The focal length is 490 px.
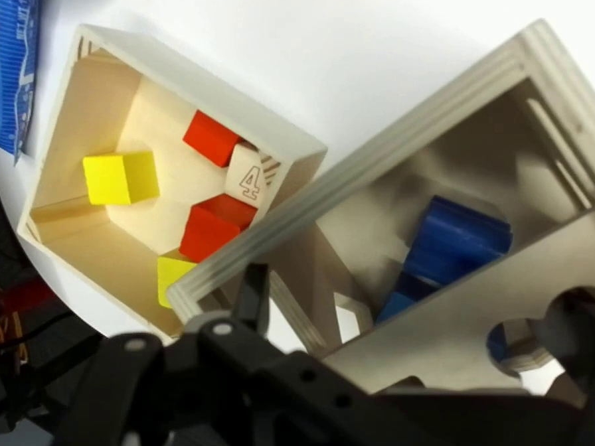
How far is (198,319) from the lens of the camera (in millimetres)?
129

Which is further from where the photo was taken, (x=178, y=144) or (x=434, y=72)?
(x=178, y=144)

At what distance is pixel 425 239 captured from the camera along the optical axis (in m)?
0.227

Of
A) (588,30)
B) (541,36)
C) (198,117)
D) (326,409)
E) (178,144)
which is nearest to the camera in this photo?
(326,409)

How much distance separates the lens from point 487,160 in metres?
0.245

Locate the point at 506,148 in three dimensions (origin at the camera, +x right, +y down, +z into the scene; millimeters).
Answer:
(103, -37, 240)

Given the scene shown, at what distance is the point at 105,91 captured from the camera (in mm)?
280

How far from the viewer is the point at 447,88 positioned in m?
0.142

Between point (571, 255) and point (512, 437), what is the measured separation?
2.87 inches

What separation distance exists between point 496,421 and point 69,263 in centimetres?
25.6

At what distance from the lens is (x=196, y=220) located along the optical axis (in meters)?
0.268

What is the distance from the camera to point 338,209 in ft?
0.911

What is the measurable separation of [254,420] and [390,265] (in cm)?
19.1

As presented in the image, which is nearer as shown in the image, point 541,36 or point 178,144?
point 541,36

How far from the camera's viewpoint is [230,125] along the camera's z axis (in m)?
0.229

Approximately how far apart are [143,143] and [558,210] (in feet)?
0.800

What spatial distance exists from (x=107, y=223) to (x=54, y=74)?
0.354 feet

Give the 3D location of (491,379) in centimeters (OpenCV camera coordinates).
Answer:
(6.2, 5.0, 15.5)

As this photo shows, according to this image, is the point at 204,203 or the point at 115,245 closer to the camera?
the point at 204,203

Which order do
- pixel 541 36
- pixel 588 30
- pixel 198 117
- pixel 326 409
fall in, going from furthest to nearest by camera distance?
pixel 198 117, pixel 588 30, pixel 541 36, pixel 326 409

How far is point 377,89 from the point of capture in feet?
0.881

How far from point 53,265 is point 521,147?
338 mm

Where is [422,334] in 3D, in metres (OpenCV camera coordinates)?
(0.040, 0.036, 0.158)
